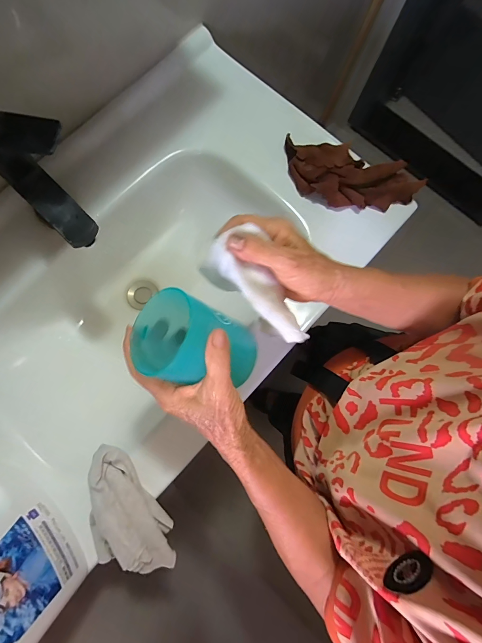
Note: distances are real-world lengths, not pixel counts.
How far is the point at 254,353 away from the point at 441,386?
0.159 m

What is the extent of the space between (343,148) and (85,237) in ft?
1.274

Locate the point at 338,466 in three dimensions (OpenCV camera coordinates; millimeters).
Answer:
(99, 149, 333)

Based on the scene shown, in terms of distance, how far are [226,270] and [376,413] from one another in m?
0.215

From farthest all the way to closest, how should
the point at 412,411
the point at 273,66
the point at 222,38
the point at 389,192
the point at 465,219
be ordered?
the point at 465,219 → the point at 273,66 → the point at 222,38 → the point at 389,192 → the point at 412,411

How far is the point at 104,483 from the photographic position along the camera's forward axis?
0.362 metres

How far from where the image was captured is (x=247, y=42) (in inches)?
42.27

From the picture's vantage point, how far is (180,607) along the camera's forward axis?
63.6 centimetres

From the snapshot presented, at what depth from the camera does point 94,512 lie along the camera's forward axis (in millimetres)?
366

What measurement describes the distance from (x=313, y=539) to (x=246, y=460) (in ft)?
0.333

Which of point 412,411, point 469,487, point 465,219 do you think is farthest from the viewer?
point 465,219

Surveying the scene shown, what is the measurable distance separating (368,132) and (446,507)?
4.834 feet

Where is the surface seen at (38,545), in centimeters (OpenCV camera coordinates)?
(-22.0, 24.2, 32.9)

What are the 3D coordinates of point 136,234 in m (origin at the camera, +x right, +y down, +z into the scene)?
(-0.182, -0.151, 0.527)

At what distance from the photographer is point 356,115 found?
4.150 feet

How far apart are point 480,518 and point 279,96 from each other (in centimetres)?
59.3

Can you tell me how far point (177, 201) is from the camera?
507 millimetres

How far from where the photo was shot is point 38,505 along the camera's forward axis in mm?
365

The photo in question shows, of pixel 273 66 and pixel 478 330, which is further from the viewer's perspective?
pixel 273 66

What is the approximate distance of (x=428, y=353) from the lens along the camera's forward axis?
1.018ft

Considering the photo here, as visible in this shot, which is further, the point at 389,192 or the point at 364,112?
the point at 364,112

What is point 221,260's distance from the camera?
0.274 m
